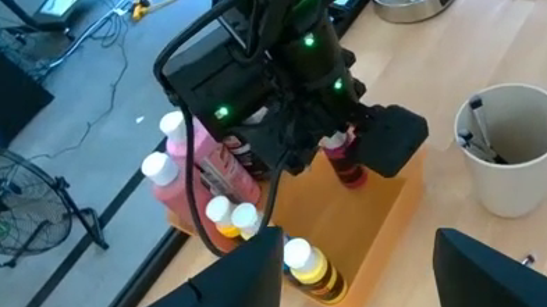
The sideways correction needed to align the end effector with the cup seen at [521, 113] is 17.1 cm to the right.
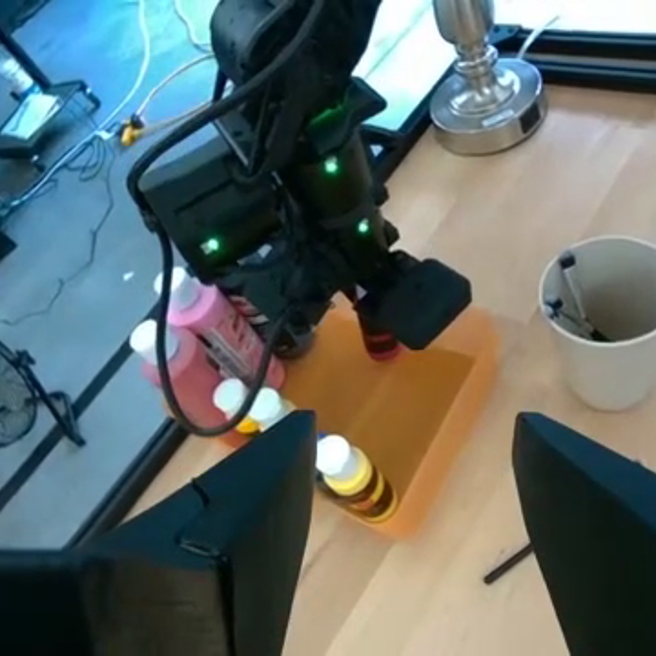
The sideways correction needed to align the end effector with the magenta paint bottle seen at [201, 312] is 13.7 cm to the left.
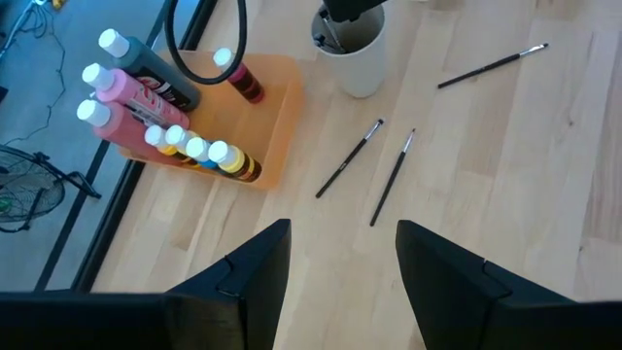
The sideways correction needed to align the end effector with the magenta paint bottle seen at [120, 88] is 26.3 cm to the left.
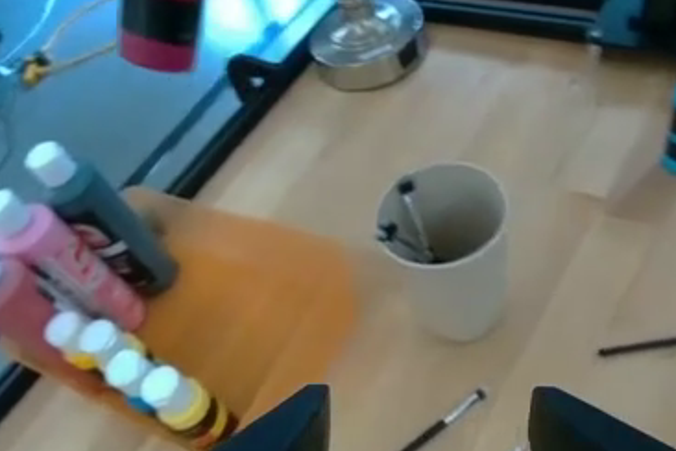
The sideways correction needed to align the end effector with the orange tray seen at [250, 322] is 11.9 cm to the left.
